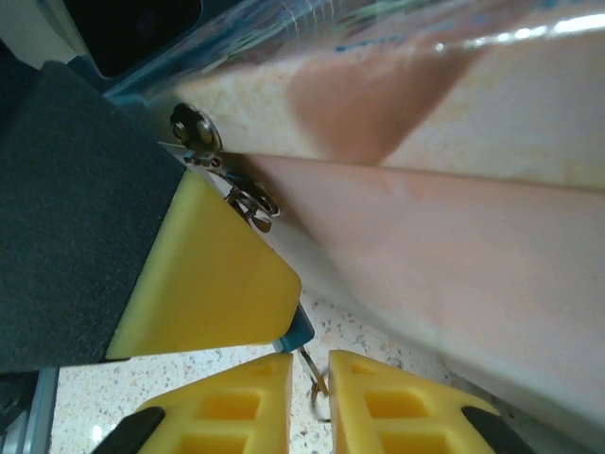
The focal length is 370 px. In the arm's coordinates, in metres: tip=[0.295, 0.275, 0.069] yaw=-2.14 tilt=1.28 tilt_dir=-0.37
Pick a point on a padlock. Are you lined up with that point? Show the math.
Padlock: at (296, 328)
Where the gripper would land if lowered straight down: (309, 368)
Gap right in the picture ≈ 0.003 m
Gap up in the picture ≈ 0.004 m
Picture right, in the arm's axes = (cos(yaw), sin(yaw)) = (cos(-2.14), sin(-2.14)) = (-0.539, -0.842)
Picture up, in the arm's axes = (-sin(yaw), cos(yaw)) = (0.842, -0.539)
Move = gap right × picture right + gap up × picture up = 0.003 × (-0.539, -0.842) + 0.004 × (0.842, -0.539) = (0.002, -0.005) m
Goal = tip + move = (0.295, 0.275) + (0.002, -0.005) = (0.297, 0.270) m
Length of the move = √(0.002² + (-0.005)²) = 0.005 m
Lined up (within 0.02 m)? 0.005 < 0.02, so yes
